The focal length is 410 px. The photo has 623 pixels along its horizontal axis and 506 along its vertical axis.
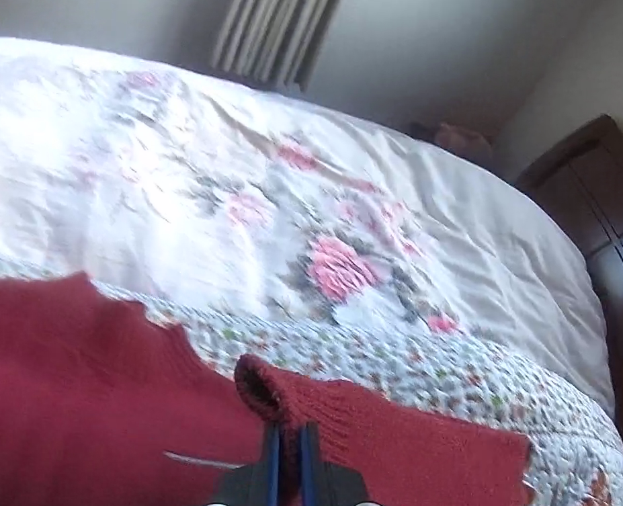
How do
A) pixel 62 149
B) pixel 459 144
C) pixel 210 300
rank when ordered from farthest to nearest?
pixel 459 144 > pixel 62 149 > pixel 210 300

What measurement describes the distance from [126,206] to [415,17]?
4.583 ft

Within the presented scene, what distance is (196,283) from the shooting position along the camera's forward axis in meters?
0.564

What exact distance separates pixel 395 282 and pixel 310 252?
0.490 feet

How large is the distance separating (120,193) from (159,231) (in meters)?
0.111

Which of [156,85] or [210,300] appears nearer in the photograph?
[210,300]

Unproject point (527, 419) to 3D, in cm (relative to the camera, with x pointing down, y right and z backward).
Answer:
(16.4, 23.2, -36.7)

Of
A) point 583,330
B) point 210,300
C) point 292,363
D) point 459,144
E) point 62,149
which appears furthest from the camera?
point 459,144

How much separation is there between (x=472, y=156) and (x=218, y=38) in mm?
1103

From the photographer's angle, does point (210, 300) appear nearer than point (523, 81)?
Yes

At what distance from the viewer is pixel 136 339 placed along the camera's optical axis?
31.3 cm

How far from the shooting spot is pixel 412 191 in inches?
35.94

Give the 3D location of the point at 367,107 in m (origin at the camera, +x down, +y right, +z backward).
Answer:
(-0.638, 0.246, -1.714)

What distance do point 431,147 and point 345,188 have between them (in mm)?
353

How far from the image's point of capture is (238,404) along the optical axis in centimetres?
32.7

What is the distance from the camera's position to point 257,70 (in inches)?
59.07

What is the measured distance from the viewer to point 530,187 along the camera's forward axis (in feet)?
4.209

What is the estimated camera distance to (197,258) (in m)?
0.602

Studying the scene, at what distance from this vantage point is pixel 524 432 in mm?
359

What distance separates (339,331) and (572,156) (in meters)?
1.194

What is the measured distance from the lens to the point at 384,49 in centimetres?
152.6

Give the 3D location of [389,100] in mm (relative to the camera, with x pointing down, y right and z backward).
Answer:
(-672, 338, -1695)

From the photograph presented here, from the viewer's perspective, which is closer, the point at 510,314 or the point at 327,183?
the point at 510,314
